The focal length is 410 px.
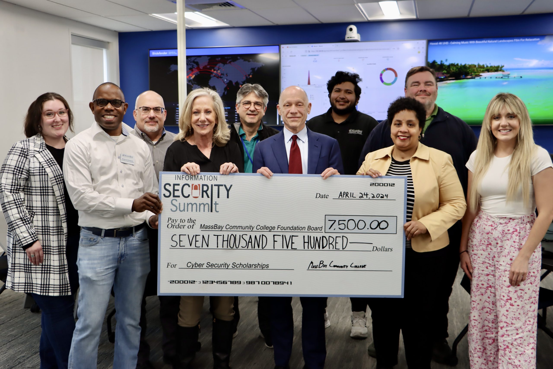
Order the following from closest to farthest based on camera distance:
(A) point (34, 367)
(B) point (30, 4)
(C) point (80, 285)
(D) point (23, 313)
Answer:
(C) point (80, 285) → (A) point (34, 367) → (D) point (23, 313) → (B) point (30, 4)

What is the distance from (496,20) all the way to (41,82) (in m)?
5.97

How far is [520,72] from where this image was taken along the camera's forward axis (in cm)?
507

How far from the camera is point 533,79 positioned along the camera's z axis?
5027 millimetres

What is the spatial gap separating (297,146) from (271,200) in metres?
0.41

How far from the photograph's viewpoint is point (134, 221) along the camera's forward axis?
77.6 inches

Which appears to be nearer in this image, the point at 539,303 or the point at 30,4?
the point at 539,303

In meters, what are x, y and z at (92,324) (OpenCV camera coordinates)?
(-0.85, 0.65, 1.88)

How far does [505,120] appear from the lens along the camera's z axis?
192cm

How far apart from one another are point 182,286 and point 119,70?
5.64 metres

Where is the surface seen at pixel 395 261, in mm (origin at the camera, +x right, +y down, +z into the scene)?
(595, 382, 2021)

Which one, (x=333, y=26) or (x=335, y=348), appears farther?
(x=333, y=26)

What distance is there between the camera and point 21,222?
6.54ft

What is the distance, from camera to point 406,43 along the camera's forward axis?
17.7 feet

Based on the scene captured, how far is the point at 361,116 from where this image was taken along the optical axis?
10.3 feet

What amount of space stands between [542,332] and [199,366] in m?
2.50

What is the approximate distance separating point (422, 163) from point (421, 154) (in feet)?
0.15

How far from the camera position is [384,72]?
18.0ft

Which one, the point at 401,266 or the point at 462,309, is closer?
the point at 401,266

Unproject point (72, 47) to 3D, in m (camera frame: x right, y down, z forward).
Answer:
(-3.02, -2.02, 6.01)

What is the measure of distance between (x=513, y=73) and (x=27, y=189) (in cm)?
541

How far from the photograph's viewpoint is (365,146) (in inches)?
101

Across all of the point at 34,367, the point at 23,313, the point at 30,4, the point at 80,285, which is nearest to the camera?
the point at 80,285
